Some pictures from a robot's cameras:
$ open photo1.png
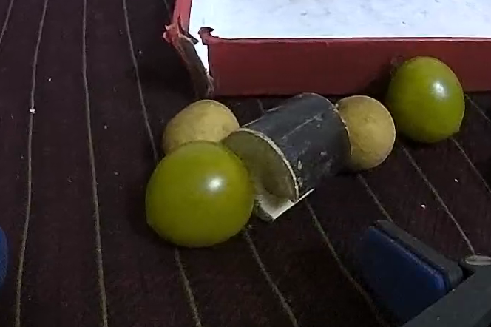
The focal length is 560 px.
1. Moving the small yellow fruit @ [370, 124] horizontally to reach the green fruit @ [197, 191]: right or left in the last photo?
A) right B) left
B)
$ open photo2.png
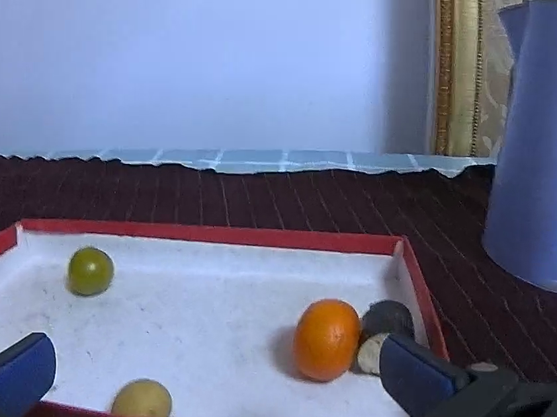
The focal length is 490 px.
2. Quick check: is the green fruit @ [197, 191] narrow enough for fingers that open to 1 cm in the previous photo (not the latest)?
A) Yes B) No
B)
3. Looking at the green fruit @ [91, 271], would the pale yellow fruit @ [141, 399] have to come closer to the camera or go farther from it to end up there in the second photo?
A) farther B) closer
A)
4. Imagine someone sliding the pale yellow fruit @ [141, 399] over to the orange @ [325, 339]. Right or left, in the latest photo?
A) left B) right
B)
